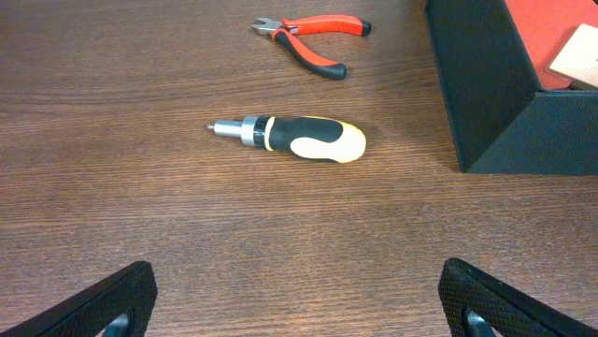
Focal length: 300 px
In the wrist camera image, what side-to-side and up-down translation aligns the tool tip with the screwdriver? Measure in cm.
1.3 centimetres to the right, 0.3 centimetres up
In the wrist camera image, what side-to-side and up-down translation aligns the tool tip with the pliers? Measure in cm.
1.9 centimetres to the right, 7.0 centimetres up
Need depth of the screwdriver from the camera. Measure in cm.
19.7 centimetres
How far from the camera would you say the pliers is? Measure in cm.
28.0 centimetres
